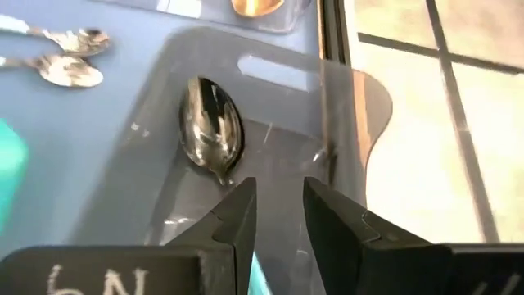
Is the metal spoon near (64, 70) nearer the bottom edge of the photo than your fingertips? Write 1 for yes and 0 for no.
0

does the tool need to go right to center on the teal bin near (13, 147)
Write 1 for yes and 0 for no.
0

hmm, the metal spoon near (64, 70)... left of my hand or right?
left

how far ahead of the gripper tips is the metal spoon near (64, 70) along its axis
about 12.8 centimetres

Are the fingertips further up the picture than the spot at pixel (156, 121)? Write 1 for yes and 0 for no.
0

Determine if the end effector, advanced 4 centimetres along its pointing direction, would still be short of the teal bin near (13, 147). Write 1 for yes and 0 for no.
1

